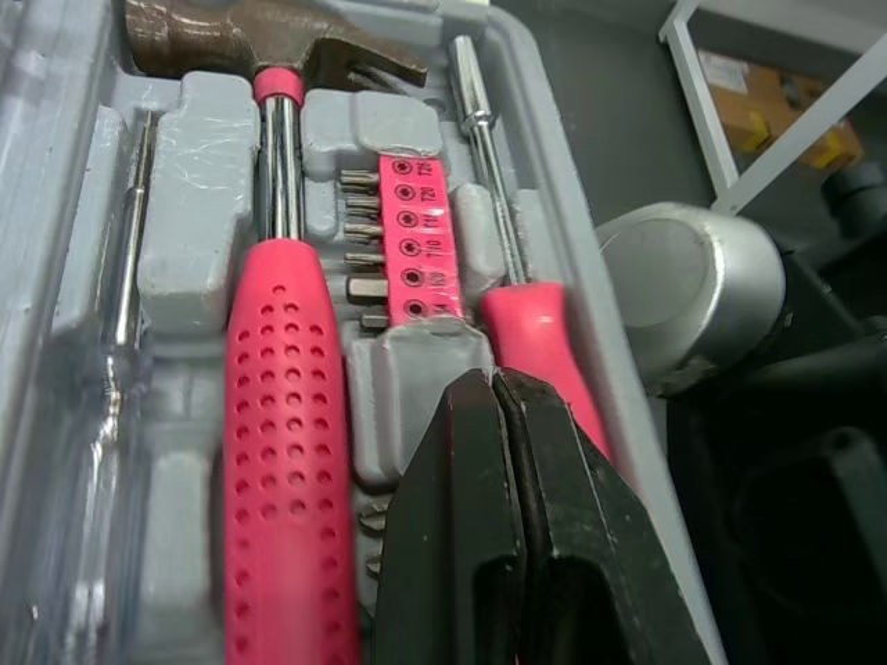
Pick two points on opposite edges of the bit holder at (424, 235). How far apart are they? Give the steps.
True size ≈ 1.6 cm
Edges: (383, 241), (452, 232)
Apparent size = sqrt((452 - 383)^2 + (241 - 232)^2) = 70 px
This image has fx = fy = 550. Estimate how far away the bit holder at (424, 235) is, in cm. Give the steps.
Depth = focal length * true size / apparent size = 550 * 1.6 / 70 = 12.6 cm
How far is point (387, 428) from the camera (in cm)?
9.7
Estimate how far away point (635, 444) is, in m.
0.116
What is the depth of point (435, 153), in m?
0.130
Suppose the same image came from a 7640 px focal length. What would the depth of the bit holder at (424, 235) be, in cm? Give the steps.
Depth = focal length * true size / apparent size = 7640 * 1.6 / 70 = 174.6 cm
